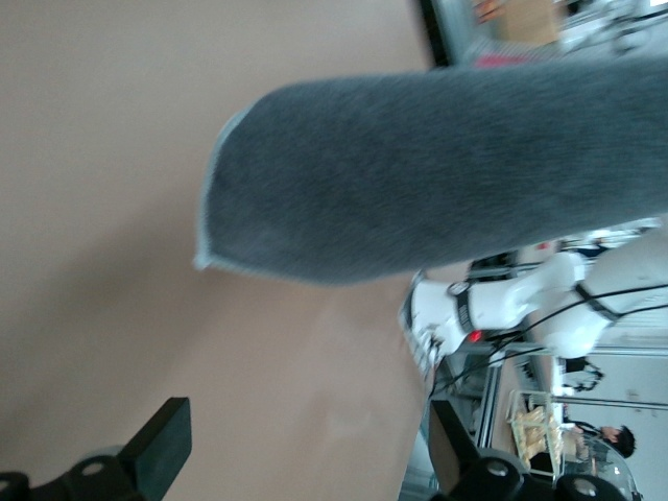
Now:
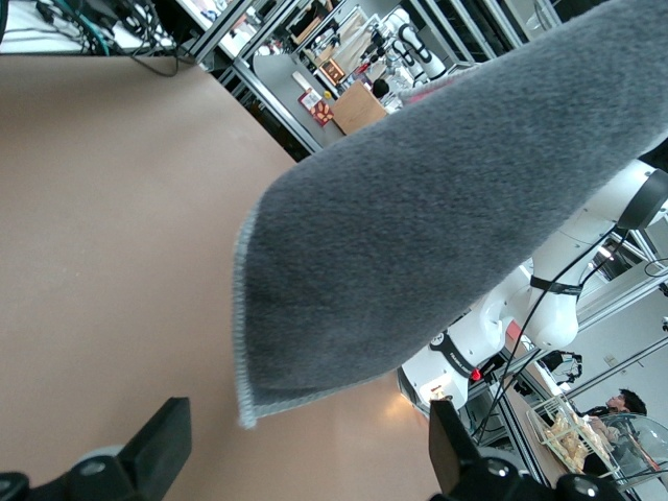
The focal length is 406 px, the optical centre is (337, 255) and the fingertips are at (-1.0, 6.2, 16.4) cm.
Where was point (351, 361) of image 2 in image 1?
[284, 261]
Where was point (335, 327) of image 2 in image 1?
[269, 230]
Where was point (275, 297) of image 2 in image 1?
[228, 186]
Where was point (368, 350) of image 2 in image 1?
[300, 260]
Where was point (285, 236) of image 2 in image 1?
[252, 142]
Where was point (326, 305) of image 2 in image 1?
[262, 210]
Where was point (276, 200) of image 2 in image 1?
[262, 108]
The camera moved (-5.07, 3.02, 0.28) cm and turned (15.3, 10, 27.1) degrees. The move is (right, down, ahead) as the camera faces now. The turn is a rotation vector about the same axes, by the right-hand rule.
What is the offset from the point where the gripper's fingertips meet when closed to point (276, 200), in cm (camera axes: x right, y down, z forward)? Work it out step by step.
In image 1: (262, 108)
Lens distortion: small
With the camera's turn undone = (262, 108) rotated by (-15.3, -10, -27.1) degrees = (157, 280)
Shift in x = 157 - 276 = -119 px
Pixels from centre = 157 - 337 = -180 px
Depth = (focal length × move right - pixels from centre × move ahead) / shift = (406 × (-5.07) - (-180) × 0.28) / (-119) = (-2058.42 - (-50.4)) / (-119) = -2008.02 / (-119) = 16.9 cm
Right of the camera = (x - centre x) × depth / focal length = (276 - 337) × 16.9 / 406 = -2.5 cm
Down from the camera = (y - centre y) × depth / focal length = (200 - 255) × 16.9 / 406 = -2.3 cm
Offset = (right, down, depth) - fingertips = (-2.5, -2.3, 16.9) - (-1.0, 6.2, 16.4) = (-1.5, -8.5, 0.5) cm
Between the fingers? no
